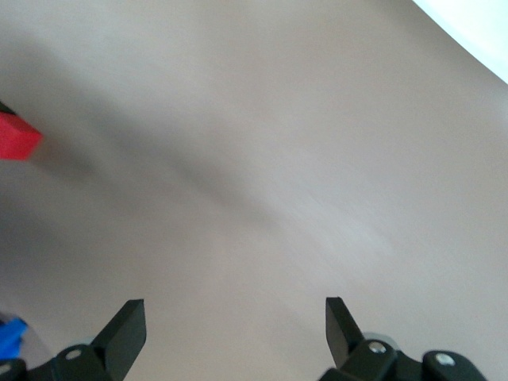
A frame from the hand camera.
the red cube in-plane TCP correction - Left 229 millimeters, then up 96 millimeters.
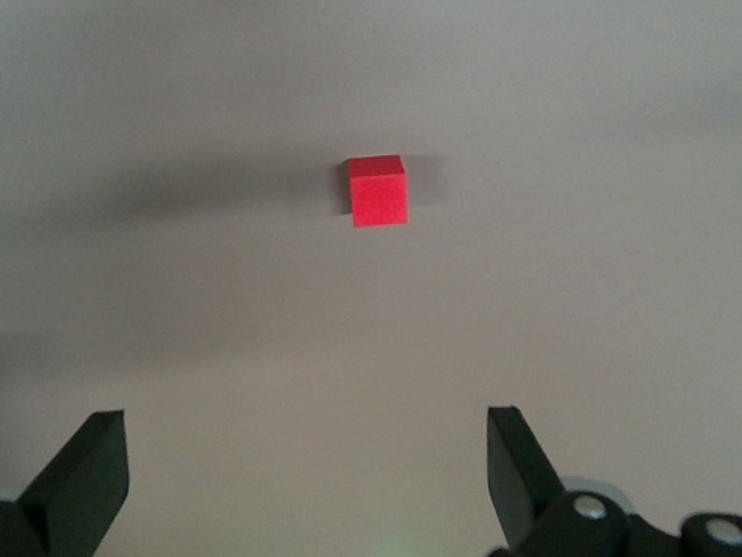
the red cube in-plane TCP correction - Right 32 millimeters, then up 45 millimeters.
